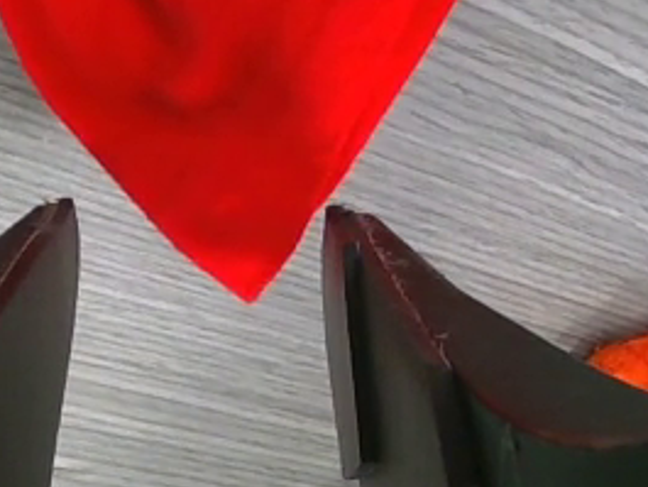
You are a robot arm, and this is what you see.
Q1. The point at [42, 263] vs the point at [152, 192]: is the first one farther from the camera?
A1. no

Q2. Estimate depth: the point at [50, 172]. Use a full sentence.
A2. In this image, the depth of the point at [50, 172] is roughly 16.9 cm.

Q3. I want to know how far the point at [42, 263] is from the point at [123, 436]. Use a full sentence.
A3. From the point at [42, 263] to the point at [123, 436] it is 10.6 cm.

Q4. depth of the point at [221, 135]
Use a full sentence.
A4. From where the picture was taken, the point at [221, 135] is about 16.2 cm away.

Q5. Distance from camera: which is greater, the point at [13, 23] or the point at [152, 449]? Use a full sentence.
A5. In terms of distance to the camera, between the point at [13, 23] and the point at [152, 449] the larger belongs to the point at [152, 449].

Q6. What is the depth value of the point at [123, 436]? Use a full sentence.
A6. From the lens, the point at [123, 436] is about 21.5 cm away.

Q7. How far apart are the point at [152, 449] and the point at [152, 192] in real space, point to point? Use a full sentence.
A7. The point at [152, 449] and the point at [152, 192] are 7.9 cm apart.

